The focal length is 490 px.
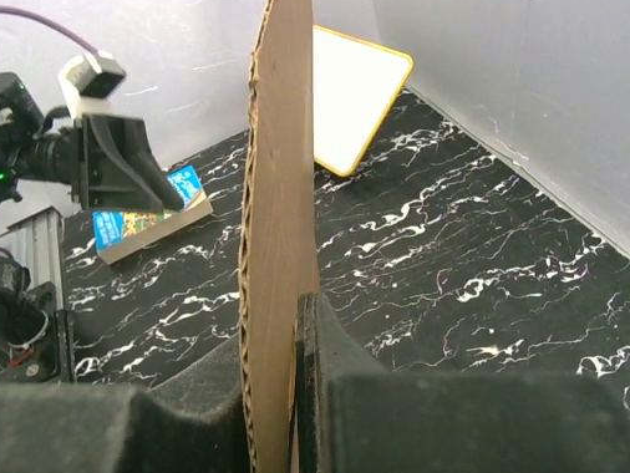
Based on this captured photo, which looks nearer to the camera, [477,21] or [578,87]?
[578,87]

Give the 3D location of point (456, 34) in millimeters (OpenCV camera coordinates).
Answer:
(221, -316, 765)

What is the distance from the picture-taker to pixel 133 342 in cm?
69.4

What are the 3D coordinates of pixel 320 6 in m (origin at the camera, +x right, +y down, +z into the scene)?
(0.011, -0.434, 0.932)

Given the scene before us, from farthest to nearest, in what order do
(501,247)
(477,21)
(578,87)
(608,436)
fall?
(477,21)
(501,247)
(578,87)
(608,436)

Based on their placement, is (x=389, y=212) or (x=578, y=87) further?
(x=389, y=212)

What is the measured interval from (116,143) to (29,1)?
1.323 ft

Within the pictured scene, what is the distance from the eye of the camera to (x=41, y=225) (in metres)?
0.946

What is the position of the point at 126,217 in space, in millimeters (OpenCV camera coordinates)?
(-325, -33, 847)

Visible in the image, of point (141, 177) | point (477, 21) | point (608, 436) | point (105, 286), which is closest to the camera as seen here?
point (608, 436)

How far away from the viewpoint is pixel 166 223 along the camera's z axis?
820 millimetres

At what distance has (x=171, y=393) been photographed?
0.075 m

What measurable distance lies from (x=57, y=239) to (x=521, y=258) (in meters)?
0.792

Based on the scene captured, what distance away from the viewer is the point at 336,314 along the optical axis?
62.4cm

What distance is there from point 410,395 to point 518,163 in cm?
77.8

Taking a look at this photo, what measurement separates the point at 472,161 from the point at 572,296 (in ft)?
0.913

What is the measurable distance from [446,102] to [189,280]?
0.533 meters

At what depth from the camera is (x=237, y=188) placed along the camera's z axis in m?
0.868

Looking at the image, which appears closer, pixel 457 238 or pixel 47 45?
pixel 457 238

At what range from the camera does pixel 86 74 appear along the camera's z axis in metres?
0.505

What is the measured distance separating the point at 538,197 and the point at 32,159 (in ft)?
2.109

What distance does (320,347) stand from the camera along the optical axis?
0.097m

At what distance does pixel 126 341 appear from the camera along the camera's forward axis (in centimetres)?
69.9
